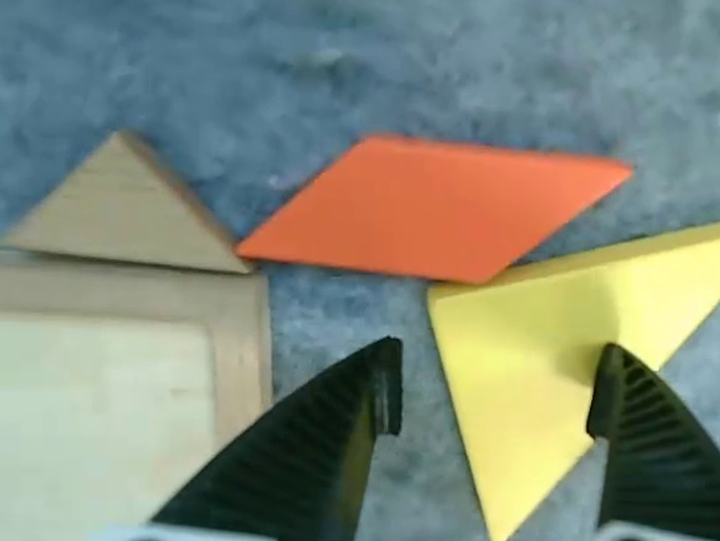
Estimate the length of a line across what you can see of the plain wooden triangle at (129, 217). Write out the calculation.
Real size ≈ 2.3 cm
Edge pixels: (125, 261), (138, 139)
Apparent size = √((138 − 125)² + (261 − 139)²) = 123 px
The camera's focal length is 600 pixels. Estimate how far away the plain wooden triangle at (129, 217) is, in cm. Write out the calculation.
Depth = focal length × real size / apparent size = 600 × 2.3 / 123 = 11.2 cm
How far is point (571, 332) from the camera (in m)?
0.117
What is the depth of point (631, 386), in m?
0.105
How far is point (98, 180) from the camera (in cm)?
10.7
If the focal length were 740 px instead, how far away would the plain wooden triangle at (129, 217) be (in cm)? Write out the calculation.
Depth = focal length × real size / apparent size = 740 × 2.3 / 123 = 13.8 cm
